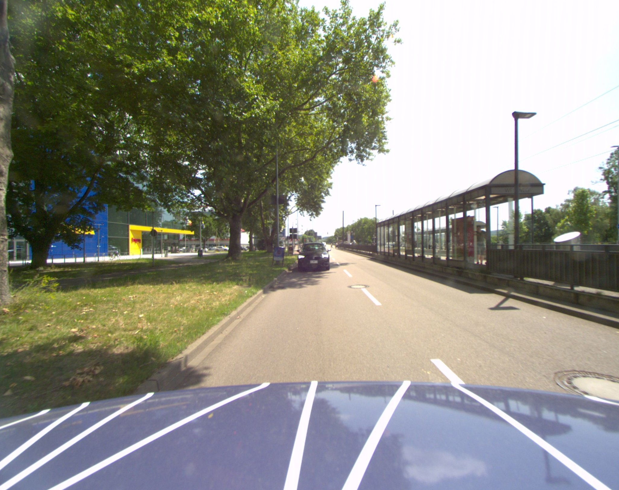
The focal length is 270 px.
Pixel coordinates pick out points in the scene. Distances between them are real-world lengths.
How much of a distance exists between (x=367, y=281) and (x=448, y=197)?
16.2 ft

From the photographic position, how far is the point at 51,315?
5.67 metres

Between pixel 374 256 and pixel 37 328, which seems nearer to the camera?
pixel 37 328

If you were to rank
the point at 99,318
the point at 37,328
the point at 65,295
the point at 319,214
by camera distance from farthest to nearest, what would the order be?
the point at 319,214, the point at 65,295, the point at 99,318, the point at 37,328

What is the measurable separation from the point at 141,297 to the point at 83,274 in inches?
564

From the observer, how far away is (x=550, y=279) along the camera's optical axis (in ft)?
20.3

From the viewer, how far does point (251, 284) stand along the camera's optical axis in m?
10.1

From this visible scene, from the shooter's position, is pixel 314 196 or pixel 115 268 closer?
pixel 115 268

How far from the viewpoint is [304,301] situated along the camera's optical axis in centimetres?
782

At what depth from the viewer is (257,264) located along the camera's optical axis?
61.0 feet

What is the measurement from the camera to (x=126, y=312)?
6152 mm

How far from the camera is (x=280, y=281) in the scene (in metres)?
12.6

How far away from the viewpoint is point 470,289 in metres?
8.36

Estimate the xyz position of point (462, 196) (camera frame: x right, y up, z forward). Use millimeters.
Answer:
(5680, 1772, 10011)

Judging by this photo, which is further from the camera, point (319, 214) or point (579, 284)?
point (319, 214)

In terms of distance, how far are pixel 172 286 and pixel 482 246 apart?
11.9 meters

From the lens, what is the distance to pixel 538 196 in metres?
8.50

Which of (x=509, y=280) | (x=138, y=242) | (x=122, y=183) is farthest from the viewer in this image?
(x=138, y=242)

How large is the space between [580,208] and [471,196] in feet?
136

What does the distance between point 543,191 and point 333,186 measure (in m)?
32.7

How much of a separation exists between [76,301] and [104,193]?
2299 cm

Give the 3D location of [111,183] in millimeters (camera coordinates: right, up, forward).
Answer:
(-18443, 5708, 26009)

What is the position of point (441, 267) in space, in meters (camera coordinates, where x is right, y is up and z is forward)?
(5.88, -0.98, 11.99)
